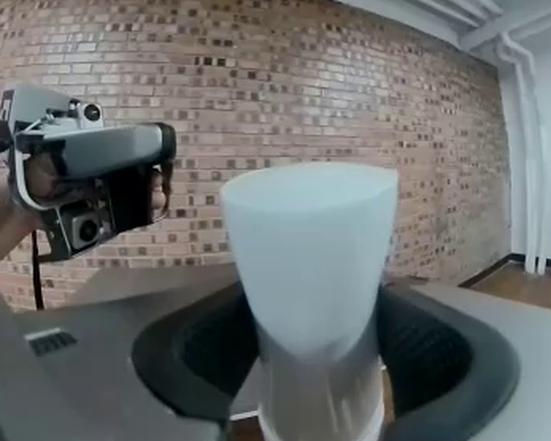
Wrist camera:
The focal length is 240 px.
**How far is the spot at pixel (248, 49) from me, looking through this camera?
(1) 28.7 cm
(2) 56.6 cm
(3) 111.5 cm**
3

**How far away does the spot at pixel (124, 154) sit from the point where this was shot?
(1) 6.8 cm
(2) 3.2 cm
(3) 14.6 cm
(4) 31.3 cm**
3

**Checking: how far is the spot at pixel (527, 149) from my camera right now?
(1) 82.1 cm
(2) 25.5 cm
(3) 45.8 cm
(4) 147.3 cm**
4

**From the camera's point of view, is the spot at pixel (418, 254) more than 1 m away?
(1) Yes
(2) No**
1

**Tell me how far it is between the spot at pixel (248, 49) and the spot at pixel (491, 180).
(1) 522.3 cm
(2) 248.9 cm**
2

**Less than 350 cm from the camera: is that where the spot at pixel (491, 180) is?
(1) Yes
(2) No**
1

